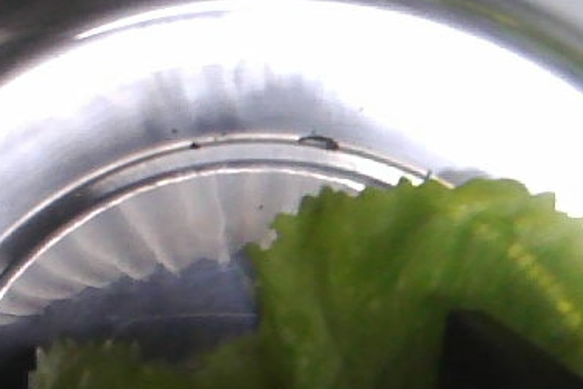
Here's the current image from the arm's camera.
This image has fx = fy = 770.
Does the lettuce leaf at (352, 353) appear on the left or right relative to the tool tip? right
